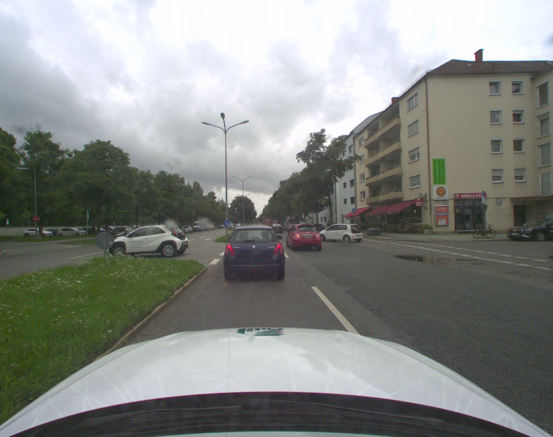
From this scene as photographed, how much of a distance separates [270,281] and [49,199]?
38.7 metres

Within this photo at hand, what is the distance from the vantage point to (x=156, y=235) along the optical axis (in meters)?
12.7

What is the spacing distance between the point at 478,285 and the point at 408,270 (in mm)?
2241

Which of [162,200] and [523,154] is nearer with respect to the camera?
[523,154]

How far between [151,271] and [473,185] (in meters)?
30.1

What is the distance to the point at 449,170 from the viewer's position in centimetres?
2753

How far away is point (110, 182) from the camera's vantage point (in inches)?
1084

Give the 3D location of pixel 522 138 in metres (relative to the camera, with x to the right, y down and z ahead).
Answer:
(22.89, -7.35, 28.23)

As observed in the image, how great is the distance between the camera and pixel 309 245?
1484 centimetres

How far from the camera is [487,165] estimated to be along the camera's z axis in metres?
27.8

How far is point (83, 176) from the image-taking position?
1059 inches

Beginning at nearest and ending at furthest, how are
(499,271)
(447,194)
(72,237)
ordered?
(499,271), (447,194), (72,237)

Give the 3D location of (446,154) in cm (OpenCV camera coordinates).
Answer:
(1566, -585, 2753)

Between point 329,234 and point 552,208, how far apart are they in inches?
817

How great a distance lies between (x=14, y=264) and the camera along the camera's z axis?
12020mm

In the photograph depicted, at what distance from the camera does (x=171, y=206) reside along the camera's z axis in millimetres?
46366

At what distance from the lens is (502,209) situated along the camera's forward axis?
27913 mm

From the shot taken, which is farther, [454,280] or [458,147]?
[458,147]

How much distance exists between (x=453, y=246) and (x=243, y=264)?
14264 millimetres

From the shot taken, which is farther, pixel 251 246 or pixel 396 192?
pixel 396 192

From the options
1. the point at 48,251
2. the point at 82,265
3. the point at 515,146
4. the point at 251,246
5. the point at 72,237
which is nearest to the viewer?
the point at 251,246

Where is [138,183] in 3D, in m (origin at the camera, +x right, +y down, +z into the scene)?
(-18.97, -4.71, 37.16)

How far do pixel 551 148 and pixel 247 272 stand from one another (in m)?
33.2
